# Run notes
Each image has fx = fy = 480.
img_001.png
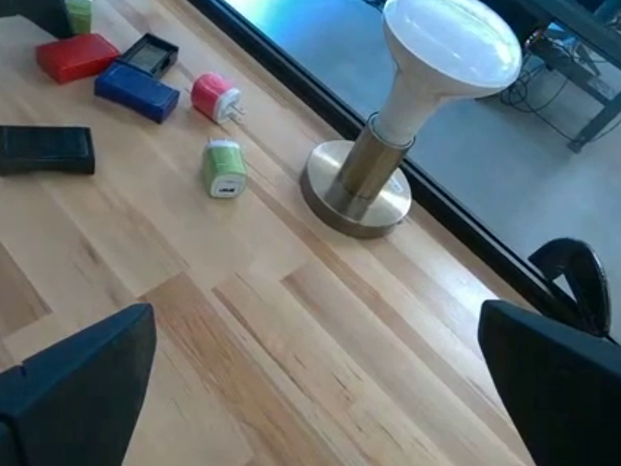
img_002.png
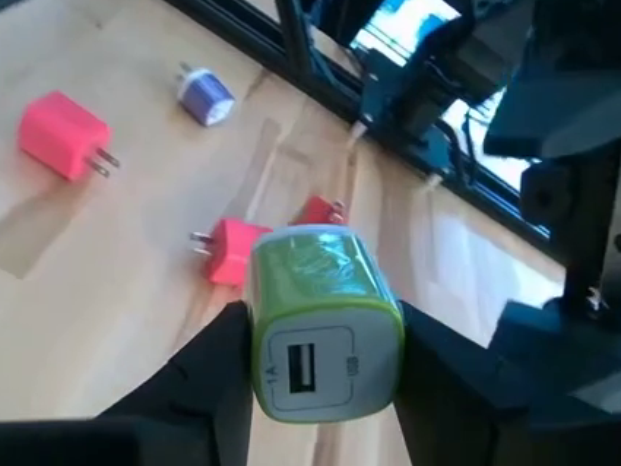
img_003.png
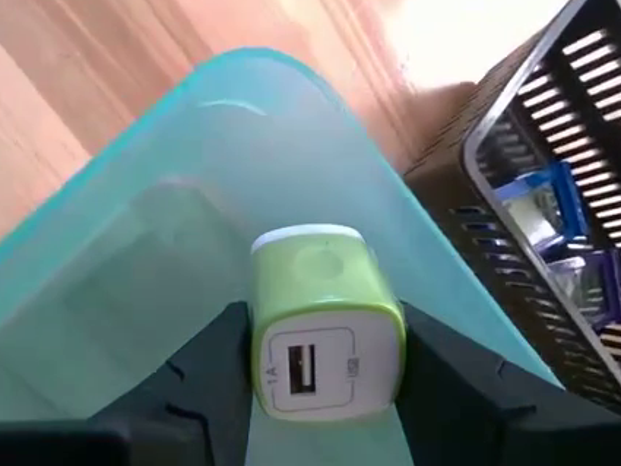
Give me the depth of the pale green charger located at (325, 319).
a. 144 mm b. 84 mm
b
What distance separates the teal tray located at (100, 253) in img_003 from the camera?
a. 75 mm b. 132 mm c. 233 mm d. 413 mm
b
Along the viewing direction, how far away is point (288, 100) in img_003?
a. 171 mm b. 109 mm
a
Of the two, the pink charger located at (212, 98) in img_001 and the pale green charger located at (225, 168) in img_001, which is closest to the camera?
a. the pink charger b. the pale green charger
b
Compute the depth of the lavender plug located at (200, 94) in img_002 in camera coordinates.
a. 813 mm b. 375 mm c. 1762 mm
b
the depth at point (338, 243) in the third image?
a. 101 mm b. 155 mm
a
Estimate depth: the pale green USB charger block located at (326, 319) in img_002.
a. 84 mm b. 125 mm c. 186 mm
a
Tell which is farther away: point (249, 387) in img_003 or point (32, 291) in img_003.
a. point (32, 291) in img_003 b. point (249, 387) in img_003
a
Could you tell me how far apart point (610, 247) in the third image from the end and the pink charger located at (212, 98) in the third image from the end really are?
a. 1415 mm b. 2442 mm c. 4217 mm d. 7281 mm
b
